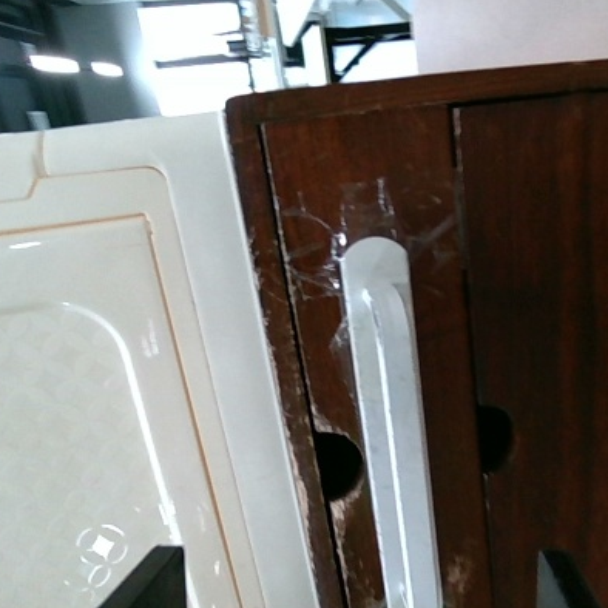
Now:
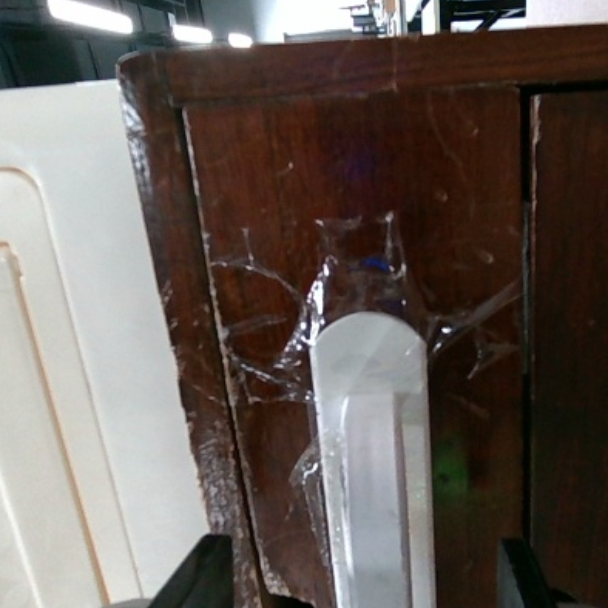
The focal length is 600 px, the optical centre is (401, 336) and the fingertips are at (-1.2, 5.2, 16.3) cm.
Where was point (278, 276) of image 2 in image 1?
[319, 219]
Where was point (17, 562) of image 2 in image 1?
[140, 438]
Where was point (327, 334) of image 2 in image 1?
[351, 251]
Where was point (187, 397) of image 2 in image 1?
[264, 300]
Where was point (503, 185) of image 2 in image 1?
[442, 159]
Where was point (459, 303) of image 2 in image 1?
[423, 228]
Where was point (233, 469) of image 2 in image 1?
[293, 347]
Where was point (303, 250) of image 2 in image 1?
[332, 203]
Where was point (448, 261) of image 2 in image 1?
[415, 204]
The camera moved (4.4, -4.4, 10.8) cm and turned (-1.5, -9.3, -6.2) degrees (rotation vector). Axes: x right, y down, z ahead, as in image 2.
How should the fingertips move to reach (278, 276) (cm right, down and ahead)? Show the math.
Same point in image 1: (319, 219)
Lens distortion: small
Without the rotation = (319, 219) rotated by (1.5, 9.3, 6.2) degrees = (430, 201)
Disparity in x = 430 - 278 = 152 px
Pixels from centre = 430 - 401 = 29 px
Depth = (focal length * move right - pixels from centre * move ahead) / disparity = (600 * 4.4 - 29 * 10.8) / 152 = (2640 - 313.2) / 152 = 2326.8 / 152 = 15.3 cm
Right of the camera = (x - centre x) * depth / focal length = (278 - 401) * 15.3 / 600 = -3.1 cm
Down from the camera = (y - centre y) * depth / focal length = (276 - 336) * 15.3 / 600 = -1.5 cm
From the fingertips = (right, down, depth) - fingertips = (-3.1, -1.5, 15.3) - (-1.2, 5.2, 16.3) = (-1.9, -6.7, -1.0) cm
Would the fingertips close on that exact spot? no
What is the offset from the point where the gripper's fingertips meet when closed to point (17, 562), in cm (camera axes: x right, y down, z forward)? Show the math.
Same point in image 1: (140, 438)
Lens distortion: small
Without the rotation = (140, 438) rotated by (1.5, 9.3, 6.2) degrees = (242, 395)
Disparity in x = 242 - 17 = 225 px
Pixels from centre = 242 - 401 = -159 px
Depth = (focal length * move right - pixels from centre * move ahead) / disparity = (600 * 4.4 - (-159) * 10.8) / 225 = (2640 - (-1717.2)) / 225 = 4357.2 / 225 = 19.4 cm
Right of the camera = (x - centre x) * depth / focal length = (17 - 401) * 19.4 / 600 = -12.4 cm
Down from the camera = (y - centre y) * depth / focal length = (562 - 336) * 19.4 / 600 = 7.3 cm
From the fingertips = (right, down, depth) - fingertips = (-12.4, 7.3, 19.4) - (-1.2, 5.2, 16.3) = (-11.2, 2.1, 3.1) cm
Would the fingertips close on that exact spot? no
